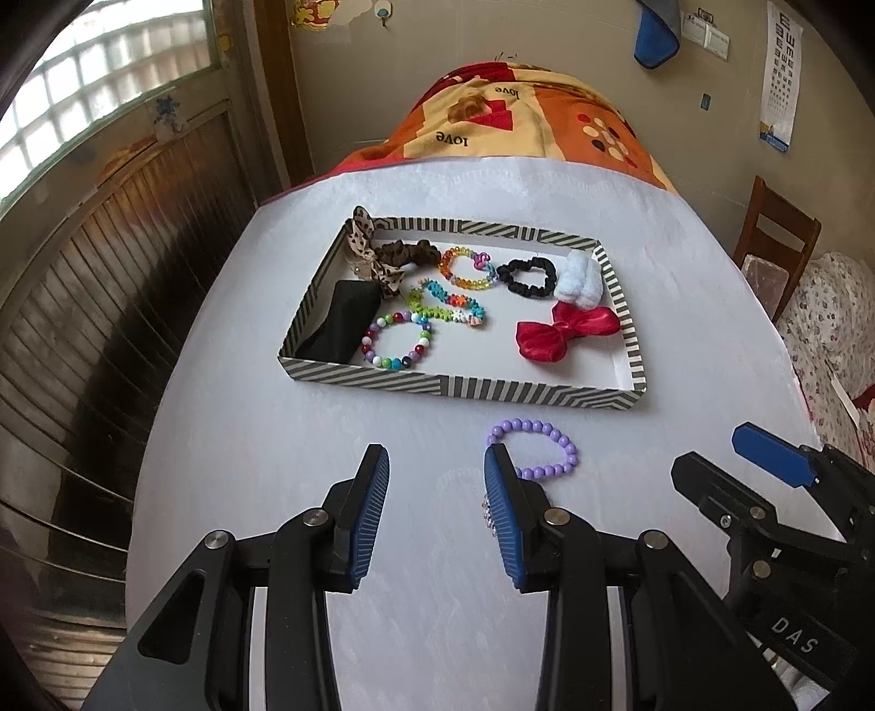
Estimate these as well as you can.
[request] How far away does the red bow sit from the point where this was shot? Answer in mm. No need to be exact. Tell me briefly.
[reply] Roughly 307 mm.
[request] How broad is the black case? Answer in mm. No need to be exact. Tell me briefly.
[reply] 42 mm or so.
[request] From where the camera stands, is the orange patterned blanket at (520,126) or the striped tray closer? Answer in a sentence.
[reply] It looks like the striped tray is nearer.
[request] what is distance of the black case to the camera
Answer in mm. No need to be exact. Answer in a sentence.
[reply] I'd say 298 mm.
